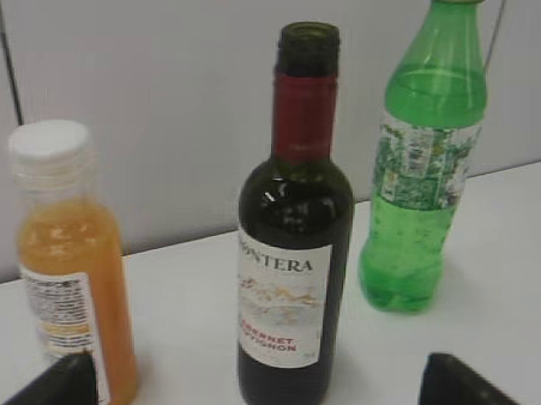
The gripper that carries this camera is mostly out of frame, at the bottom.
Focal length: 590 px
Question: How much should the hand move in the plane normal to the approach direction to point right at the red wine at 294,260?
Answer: 0.018 m to the right, 0.025 m down

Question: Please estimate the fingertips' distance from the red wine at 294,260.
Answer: 0.140 m

